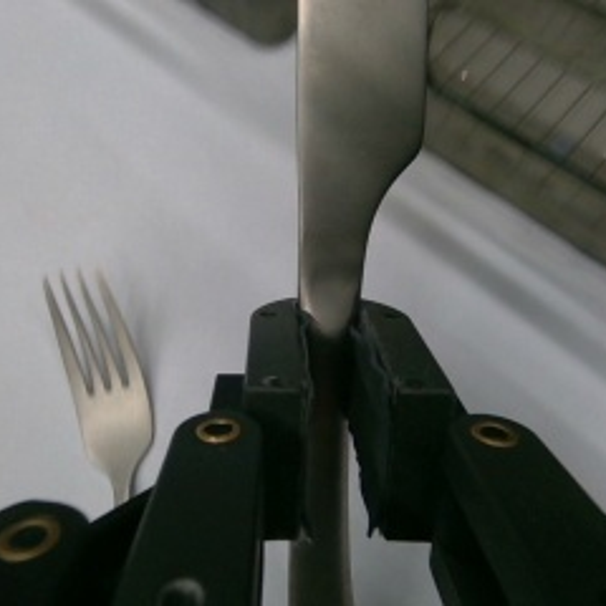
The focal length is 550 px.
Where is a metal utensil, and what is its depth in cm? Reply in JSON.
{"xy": [112, 400], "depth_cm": 17.6}
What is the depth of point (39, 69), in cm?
23.0
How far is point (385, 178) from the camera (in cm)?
7.9
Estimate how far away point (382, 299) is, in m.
0.177
